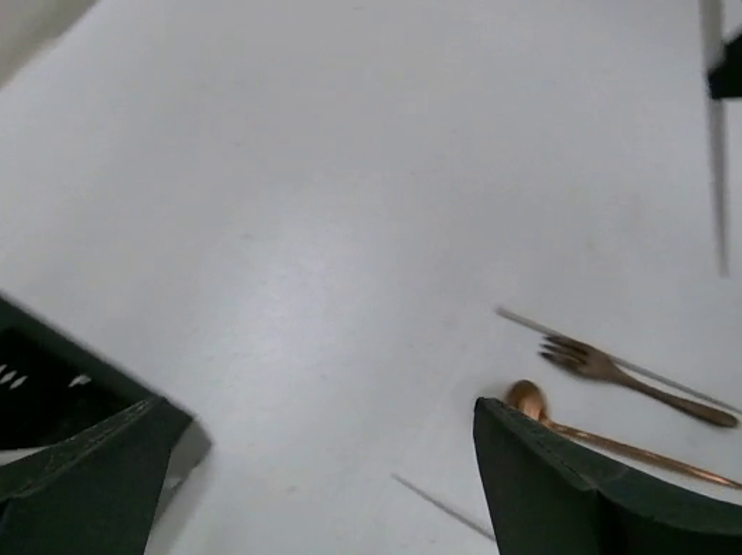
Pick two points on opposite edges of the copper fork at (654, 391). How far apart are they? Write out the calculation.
Real size ≈ 16.7 cm
Opposite edges: (544, 344), (737, 426)
Apparent size = √((737 − 544)² + (426 − 344)²) = 210 px
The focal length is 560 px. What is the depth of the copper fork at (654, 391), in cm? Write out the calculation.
Depth = focal length × real size ÷ apparent size = 560 × 16.7 ÷ 210 = 44.5 cm
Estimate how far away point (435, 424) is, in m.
0.397
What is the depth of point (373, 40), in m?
0.474
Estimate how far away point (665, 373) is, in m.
0.435
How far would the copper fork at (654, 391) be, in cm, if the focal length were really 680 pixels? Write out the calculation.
Depth = focal length × real size ÷ apparent size = 680 × 16.7 ÷ 210 = 54.1 cm
